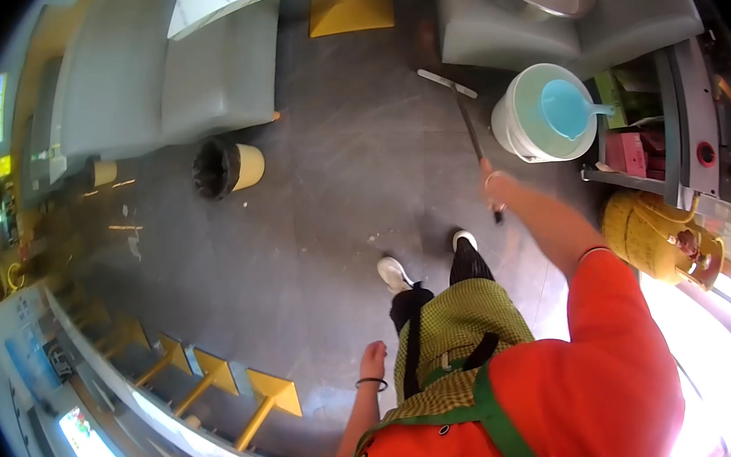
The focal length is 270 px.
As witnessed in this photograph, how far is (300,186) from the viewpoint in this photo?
1.211 m

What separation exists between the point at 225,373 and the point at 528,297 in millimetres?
1980

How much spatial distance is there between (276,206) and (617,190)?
1.557m

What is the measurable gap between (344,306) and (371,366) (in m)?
0.791

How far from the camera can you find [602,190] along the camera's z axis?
0.844 m

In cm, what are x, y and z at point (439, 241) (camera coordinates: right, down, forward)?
(31.2, 5.2, 111.4)

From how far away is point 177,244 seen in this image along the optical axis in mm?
1474

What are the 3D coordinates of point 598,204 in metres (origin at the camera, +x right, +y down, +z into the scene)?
(1.013, -0.121, 0.859)

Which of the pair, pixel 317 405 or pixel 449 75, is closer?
pixel 449 75

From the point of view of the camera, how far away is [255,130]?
1.159 meters

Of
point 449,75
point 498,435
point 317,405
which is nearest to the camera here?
point 498,435

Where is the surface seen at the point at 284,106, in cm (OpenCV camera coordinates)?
(-37.3, -55.7, 111.7)

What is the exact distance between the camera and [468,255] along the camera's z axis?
0.858m

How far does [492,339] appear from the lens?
1.387 ft

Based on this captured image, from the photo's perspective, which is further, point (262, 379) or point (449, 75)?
point (262, 379)

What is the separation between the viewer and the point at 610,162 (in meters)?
0.718

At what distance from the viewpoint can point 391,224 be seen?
3.765ft

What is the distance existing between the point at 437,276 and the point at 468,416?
98.5 cm

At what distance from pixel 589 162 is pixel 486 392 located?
1112 mm

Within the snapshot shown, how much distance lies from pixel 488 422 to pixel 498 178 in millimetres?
376

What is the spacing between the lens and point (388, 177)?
1098mm

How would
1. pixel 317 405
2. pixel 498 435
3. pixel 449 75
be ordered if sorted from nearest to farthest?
pixel 498 435 → pixel 449 75 → pixel 317 405
